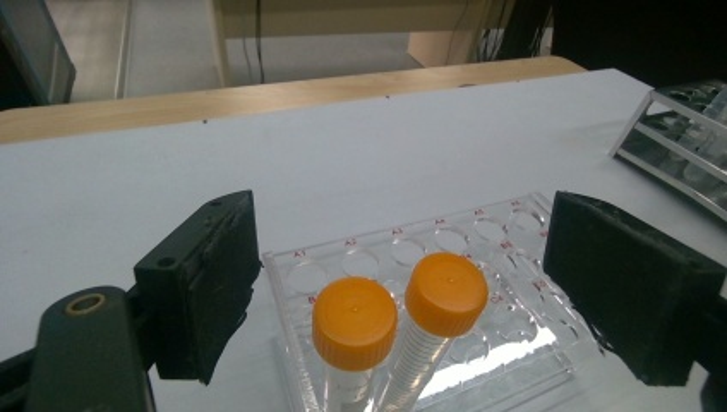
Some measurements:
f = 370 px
how wide the orange cap seen at [354, 308] is?
Answer: around 2.0 centimeters
